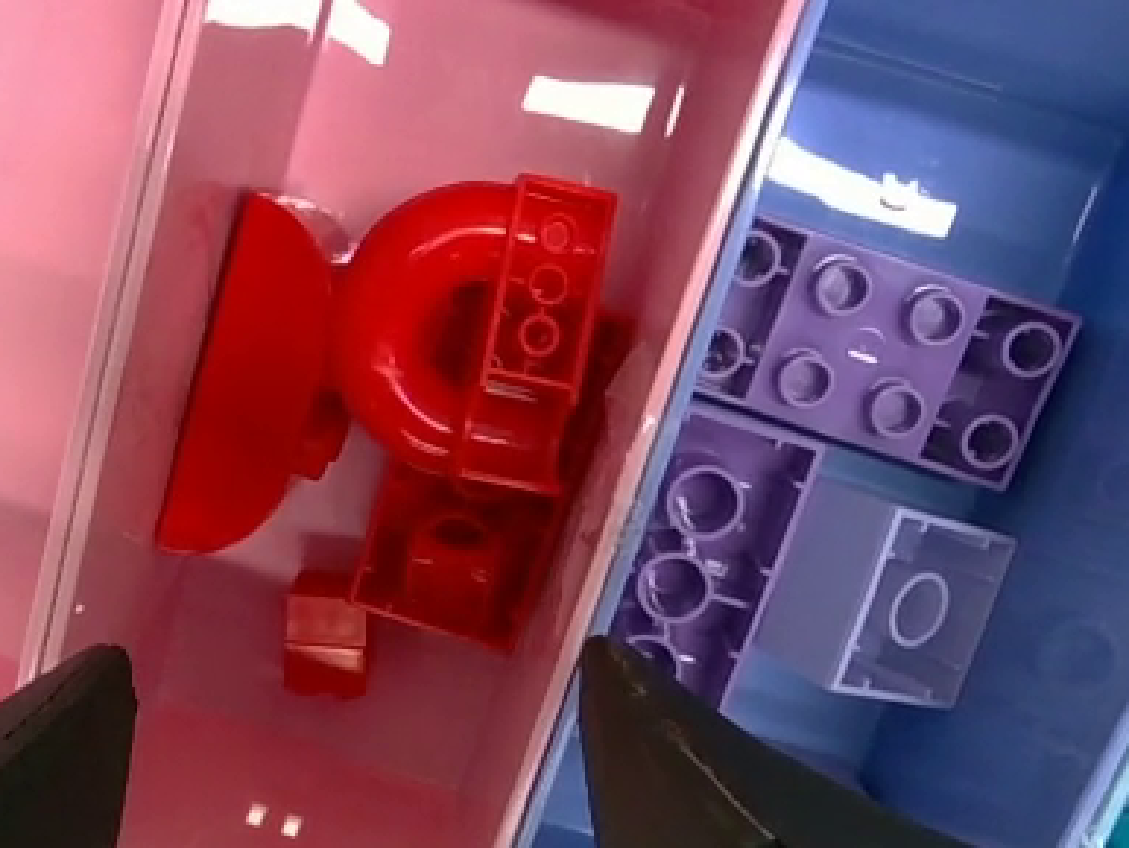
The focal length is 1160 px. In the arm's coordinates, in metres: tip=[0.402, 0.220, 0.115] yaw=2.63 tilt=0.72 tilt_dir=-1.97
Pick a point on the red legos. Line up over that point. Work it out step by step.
Red legos: at (434, 437)
Spot straight below the gripper: (399, 571)
Offset right in the picture ~ 0.007 m
Offset up in the picture ~ 0.026 m
Picture right, in the arm's axes = (cos(yaw), sin(yaw)) = (cos(2.63), sin(2.63)) = (-0.872, 0.490)
Picture up, in the arm's axes = (-sin(yaw), cos(yaw)) = (-0.490, -0.872)
Move = offset right * picture right + offset up * picture up = 0.007 * (-0.872, 0.490) + 0.026 * (-0.490, -0.872) = (-0.019, -0.019) m
Target = tip + move = (0.402, 0.220) + (-0.019, -0.019) = (0.383, 0.201) m
Distance to move = sqrt((-0.019)**2 + (-0.019)**2) = 0.027 m
Lined up already (within 0.02 m)? 0.027 >= 0.02, so no
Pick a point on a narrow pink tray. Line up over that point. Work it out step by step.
Narrow pink tray: at (448, 42)
Spot straight below the gripper: (399, 571)
Offset right in the picture ~ 0.009 m
Offset up in the picture ~ 0.094 m
Picture right, in the arm's axes = (cos(yaw), sin(yaw)) = (cos(2.63), sin(2.63)) = (-0.872, 0.490)
Picture up, in the arm's axes = (-sin(yaw), cos(yaw)) = (-0.490, -0.872)
Move = offset right * picture right + offset up * picture up = 0.009 * (-0.872, 0.490) + 0.094 * (-0.490, -0.872) = (-0.054, -0.078) m
Target = tip + move = (0.402, 0.220) + (-0.054, -0.078) = (0.348, 0.142) m
Distance to move = sqrt((-0.054)**2 + (-0.078)**2) = 0.095 m
Lined up already (within 0.02 m)? 0.095 >= 0.02, so no
